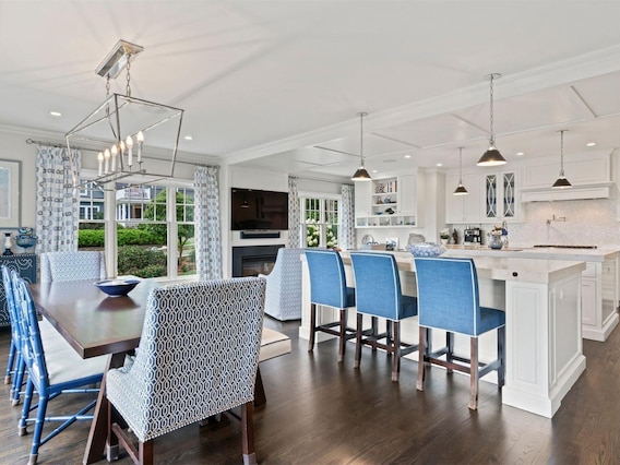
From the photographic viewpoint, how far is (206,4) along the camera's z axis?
7.50ft

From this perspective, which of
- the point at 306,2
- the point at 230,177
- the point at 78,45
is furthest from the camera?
the point at 230,177

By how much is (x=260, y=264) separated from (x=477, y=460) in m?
5.66

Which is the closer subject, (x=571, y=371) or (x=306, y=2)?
(x=306, y=2)

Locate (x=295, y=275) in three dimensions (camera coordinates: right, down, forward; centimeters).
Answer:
(-20, 58, 503)

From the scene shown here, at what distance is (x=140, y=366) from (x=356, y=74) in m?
2.81

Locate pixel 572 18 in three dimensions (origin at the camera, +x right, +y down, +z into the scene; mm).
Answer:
(1694, -1384, 2391)

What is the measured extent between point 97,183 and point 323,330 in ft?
8.34

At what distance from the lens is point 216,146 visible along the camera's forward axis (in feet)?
19.8

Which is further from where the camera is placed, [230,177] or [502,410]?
[230,177]

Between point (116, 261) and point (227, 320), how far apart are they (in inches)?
191

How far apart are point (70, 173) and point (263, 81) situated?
11.1 ft

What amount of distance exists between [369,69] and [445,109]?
42.9 inches

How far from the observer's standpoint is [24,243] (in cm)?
473

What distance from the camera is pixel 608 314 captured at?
4379 millimetres

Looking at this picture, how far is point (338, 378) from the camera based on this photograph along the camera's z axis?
10.3ft

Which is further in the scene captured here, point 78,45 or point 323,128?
point 323,128

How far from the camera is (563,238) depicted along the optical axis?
21.9 feet

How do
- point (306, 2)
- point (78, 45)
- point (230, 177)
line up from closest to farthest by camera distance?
point (306, 2)
point (78, 45)
point (230, 177)

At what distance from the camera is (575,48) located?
2.78 m

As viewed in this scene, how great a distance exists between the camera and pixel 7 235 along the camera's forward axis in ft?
15.5

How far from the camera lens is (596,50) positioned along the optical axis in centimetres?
280

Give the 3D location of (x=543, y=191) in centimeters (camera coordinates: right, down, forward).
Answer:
(413, -73, 657)
